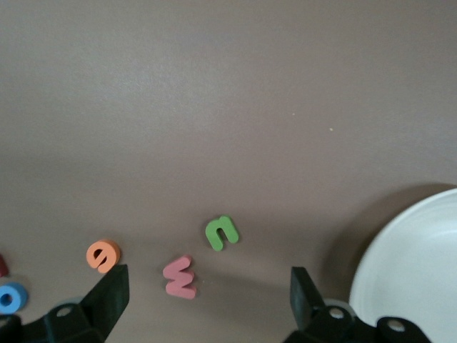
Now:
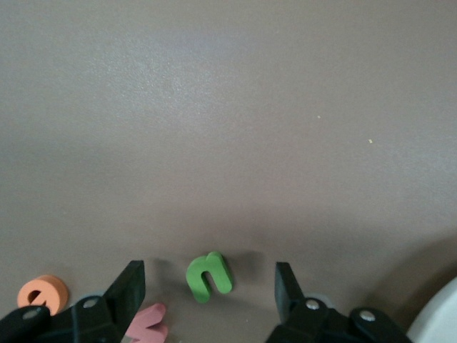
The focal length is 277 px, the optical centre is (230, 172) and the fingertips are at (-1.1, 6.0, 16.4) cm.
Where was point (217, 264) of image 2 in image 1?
[227, 223]
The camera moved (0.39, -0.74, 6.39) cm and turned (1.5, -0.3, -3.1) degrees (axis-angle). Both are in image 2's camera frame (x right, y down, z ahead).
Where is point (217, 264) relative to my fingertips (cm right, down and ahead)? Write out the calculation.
Same point in image 1: (227, 223)
Lens distortion: small
Without the rotation = (227, 223) rotated by (-1.5, 0.3, 3.1) degrees = (225, 230)
Disparity in y = 230 - 264 = -34 px
Pixels from centre = 230 - 172 = 58 px
Depth = (focal length * move down - pixels from centre * move ahead) / disparity = (277 * (-0.74) - 58 * 6.39) / (-34) = (-204.98 - 370.62) / (-34) = -575.6 / (-34) = 16.9 cm
Right of the camera = (x - centre x) * depth / focal length = (217 - 230) * 16.9 / 277 = -0.8 cm
Down from the camera = (y - centre y) * depth / focal length = (264 - 172) * 16.9 / 277 = 5.6 cm
From the fingertips = (right, down, depth) - fingertips = (-0.8, 5.6, 16.9) - (-1.1, 6.0, 16.4) = (0.3, -0.4, 0.5) cm
Between the fingers? maybe
